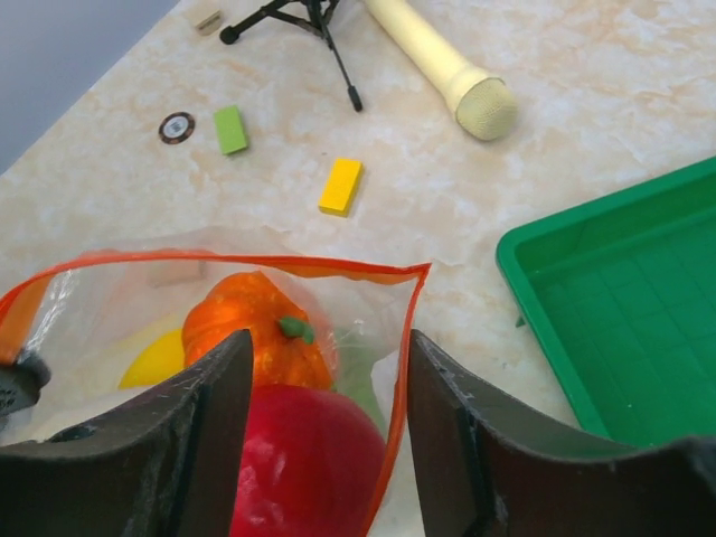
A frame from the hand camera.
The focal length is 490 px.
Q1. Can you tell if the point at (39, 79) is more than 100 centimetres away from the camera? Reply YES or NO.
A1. NO

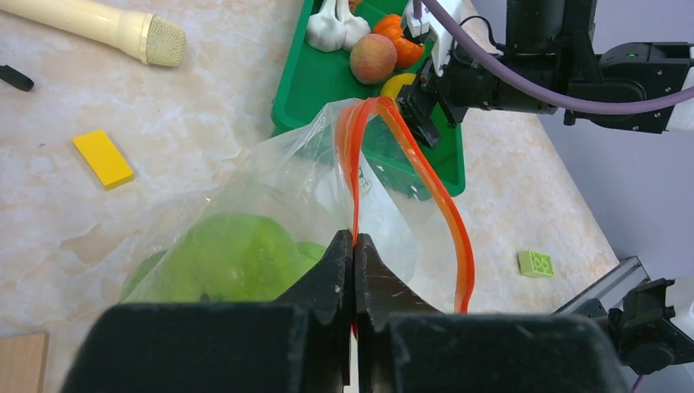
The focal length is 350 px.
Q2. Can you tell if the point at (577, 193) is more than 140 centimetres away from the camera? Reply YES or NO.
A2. NO

